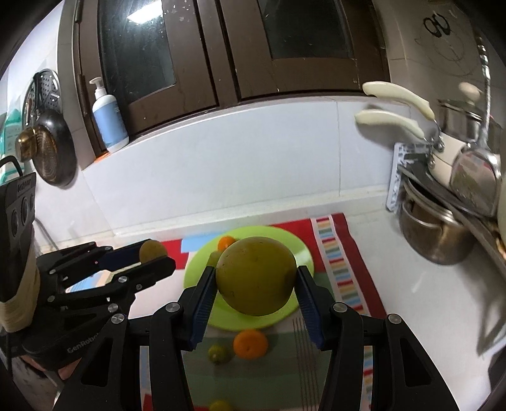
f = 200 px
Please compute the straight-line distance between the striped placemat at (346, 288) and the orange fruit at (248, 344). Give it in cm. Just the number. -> 16.9
